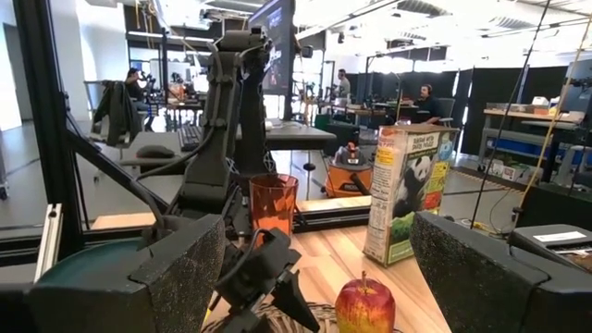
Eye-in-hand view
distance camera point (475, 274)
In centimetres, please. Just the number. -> 7.6
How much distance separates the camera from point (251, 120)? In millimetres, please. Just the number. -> 552
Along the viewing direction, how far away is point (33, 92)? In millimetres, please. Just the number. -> 463
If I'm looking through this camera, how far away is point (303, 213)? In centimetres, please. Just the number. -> 74.7
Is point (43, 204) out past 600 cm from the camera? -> no
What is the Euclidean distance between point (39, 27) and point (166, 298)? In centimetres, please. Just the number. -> 57.5
